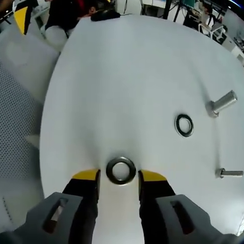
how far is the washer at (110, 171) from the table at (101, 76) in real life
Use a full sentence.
The straight-line distance between the table at (101, 76) and the washer at (110, 171) is 14.0 centimeters.
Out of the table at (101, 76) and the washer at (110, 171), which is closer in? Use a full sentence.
The nearer to the camera, of the table at (101, 76) and the washer at (110, 171), is the washer.
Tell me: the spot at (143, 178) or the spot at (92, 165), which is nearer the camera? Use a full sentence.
In this photo, of the spot at (143, 178) and the spot at (92, 165), the one closer to the camera is the spot at (143, 178).
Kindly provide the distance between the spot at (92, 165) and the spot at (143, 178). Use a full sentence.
The straight-line distance between the spot at (92, 165) and the spot at (143, 178) is 6.6 centimeters.
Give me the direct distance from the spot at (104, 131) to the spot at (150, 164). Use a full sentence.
A string stretched from the spot at (104, 131) to the spot at (150, 164) would measure 7.1 centimeters.
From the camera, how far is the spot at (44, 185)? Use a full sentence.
From the viewpoint of this photo, the spot at (44, 185) is 10.5 centimeters away.
